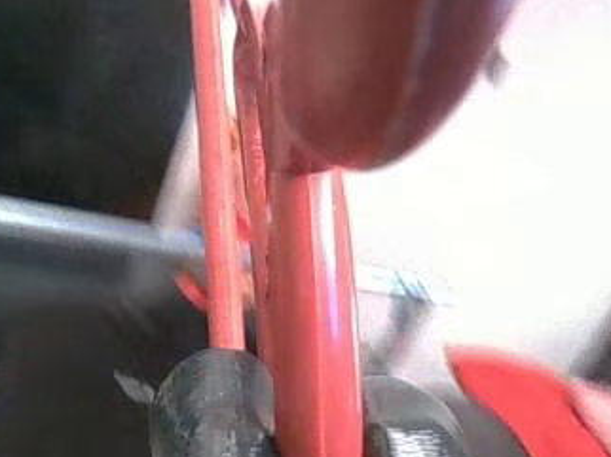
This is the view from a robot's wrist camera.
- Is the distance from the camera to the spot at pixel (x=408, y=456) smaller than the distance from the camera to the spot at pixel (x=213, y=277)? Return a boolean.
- true
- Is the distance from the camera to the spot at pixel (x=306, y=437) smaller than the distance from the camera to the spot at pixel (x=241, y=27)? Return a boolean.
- true
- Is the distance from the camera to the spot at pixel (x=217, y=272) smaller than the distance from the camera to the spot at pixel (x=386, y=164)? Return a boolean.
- false
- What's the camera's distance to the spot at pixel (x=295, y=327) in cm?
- 7.1 cm
